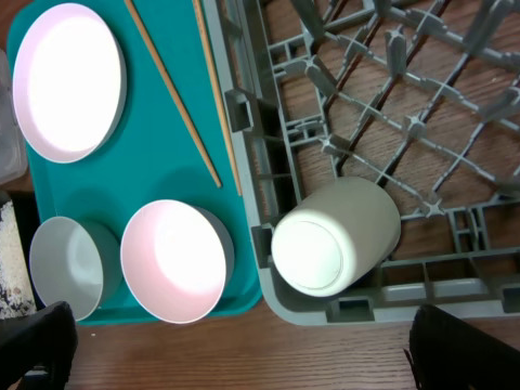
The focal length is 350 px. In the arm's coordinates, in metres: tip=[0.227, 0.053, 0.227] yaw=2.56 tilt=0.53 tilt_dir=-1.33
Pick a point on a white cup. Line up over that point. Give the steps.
White cup: pixel (337, 233)
Spot straight below the gripper: (323, 239)
Error right in the image ≈ 0.008 m
Error up in the image ≈ 0.005 m
Image right, in the arm's axes = (cos(yaw), sin(yaw)) = (cos(2.56), sin(2.56)) = (-0.836, 0.549)
Image up, in the arm's axes = (-sin(yaw), cos(yaw)) = (-0.549, -0.836)
Move = error right · image right + error up · image up = 0.008 · (-0.836, 0.549) + 0.005 · (-0.549, -0.836) = (-0.009, 0.000) m
Goal = tip + move = (0.227, 0.053) + (-0.009, 0.000) = (0.218, 0.053) m
Length of the move = √((-0.009)² + 0.000²) = 0.009 m
Lined up before moving (within 0.02 m)? 0.009 < 0.02, so yes
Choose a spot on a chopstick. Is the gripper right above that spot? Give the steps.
Chopstick: pixel (197, 141)
Spot straight below the gripper: (323, 239)
Error right in the image ≈ -0.151 m
Error up in the image ≈ 0.068 m
Image right, in the arm's axes = (cos(yaw), sin(yaw)) = (cos(2.56), sin(2.56)) = (-0.836, 0.549)
Image up, in the arm's axes = (-sin(yaw), cos(yaw)) = (-0.549, -0.836)
Move = error right · image right + error up · image up = -0.151 · (-0.836, 0.549) + 0.068 · (-0.549, -0.836) = (0.089, -0.140) m
Goal = tip + move = (0.227, 0.053) + (0.089, -0.140) = (0.316, -0.087) m
Length of the move = √(0.089² + (-0.140)²) = 0.166 m
Lined up (within 0.02 m)? 0.166 ≥ 0.02, so no
